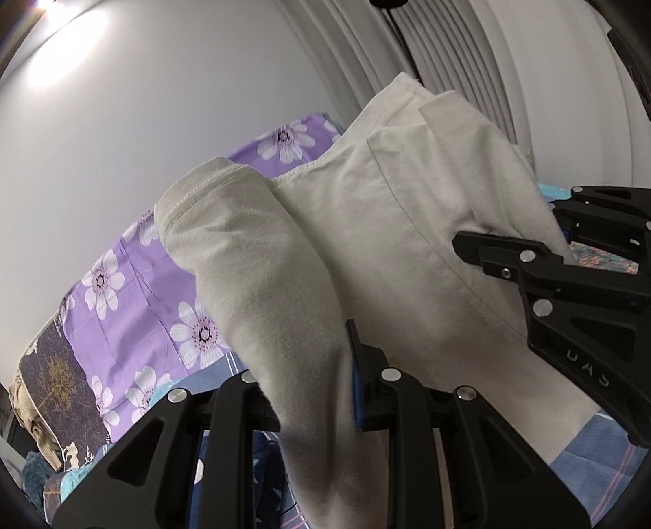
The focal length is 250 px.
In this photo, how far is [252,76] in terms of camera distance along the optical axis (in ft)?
2.96

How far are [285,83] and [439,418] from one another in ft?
4.40

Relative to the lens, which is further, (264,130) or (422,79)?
(264,130)

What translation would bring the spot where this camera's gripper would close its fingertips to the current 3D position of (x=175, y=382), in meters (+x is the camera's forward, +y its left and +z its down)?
(0.449, 0.430, 0.305)

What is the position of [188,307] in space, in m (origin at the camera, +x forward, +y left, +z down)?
(0.739, 0.443, 0.136)

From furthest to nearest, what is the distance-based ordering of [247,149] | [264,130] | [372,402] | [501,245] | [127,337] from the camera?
[264,130], [247,149], [127,337], [501,245], [372,402]

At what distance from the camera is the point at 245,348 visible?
0.08m

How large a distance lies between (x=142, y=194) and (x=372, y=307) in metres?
1.02

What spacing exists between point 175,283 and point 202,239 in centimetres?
77.1

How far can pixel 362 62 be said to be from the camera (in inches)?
33.33

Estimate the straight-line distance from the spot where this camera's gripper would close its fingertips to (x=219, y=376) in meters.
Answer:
0.52

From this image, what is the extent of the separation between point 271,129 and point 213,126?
26.5 centimetres

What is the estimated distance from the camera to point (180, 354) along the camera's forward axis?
2.262 feet

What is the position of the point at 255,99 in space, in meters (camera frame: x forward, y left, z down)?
(0.936, 0.310, -0.765)

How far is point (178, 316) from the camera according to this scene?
2.373 feet

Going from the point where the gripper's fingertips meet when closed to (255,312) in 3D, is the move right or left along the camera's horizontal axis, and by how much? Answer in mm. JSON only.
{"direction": "left", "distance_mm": 23}

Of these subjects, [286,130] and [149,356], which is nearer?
[149,356]

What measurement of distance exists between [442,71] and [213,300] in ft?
3.37

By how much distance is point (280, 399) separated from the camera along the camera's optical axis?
69mm

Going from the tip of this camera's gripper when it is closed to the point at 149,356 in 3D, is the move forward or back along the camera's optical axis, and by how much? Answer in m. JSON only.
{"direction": "forward", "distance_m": 0.534}

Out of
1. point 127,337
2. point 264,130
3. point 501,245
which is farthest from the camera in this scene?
point 264,130

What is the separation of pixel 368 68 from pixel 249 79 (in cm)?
54.9

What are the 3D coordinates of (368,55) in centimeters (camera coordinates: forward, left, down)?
(79.6, -19.9, -91.7)

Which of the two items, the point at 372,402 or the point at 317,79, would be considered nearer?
the point at 372,402

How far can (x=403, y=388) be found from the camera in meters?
0.07

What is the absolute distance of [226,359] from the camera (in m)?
0.57

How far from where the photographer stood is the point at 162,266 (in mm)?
727
